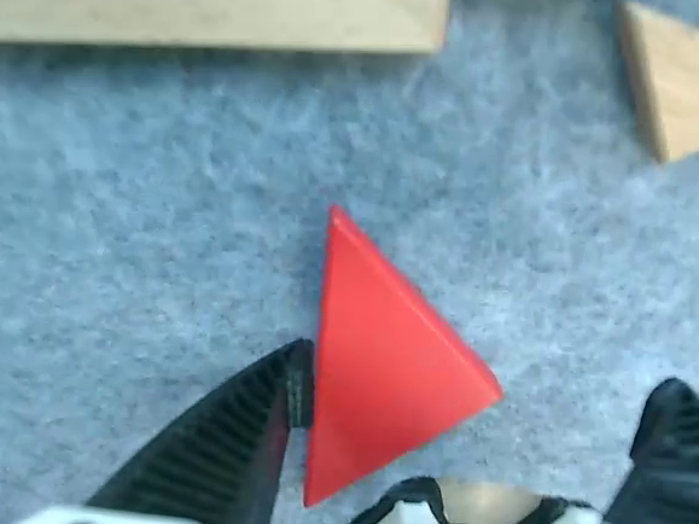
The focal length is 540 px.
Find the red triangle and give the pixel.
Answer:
[383,361]

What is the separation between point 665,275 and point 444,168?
61mm

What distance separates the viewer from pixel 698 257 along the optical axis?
12.7 cm

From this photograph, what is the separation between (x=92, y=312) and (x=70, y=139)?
0.04 meters

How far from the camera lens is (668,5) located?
0.10 m

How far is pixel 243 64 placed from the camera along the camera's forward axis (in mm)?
103

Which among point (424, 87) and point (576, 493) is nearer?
point (424, 87)

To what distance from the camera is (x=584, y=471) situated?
0.528ft

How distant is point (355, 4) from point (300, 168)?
1.33 inches

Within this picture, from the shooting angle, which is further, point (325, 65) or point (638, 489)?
point (325, 65)

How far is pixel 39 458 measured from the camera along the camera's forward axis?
152mm

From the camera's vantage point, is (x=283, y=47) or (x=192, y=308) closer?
(x=283, y=47)

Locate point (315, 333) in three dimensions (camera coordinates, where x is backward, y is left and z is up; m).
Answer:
(-0.135, 0.008, -0.018)

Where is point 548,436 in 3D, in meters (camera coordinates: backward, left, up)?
(-0.154, -0.056, -0.049)

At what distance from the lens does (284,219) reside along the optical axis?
119mm

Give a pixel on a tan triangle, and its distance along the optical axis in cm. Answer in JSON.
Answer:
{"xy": [677, 79], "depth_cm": 9.9}

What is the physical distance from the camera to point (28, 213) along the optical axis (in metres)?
0.12

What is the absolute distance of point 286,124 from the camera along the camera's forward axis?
0.356ft

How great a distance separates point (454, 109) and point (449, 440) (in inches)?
3.66
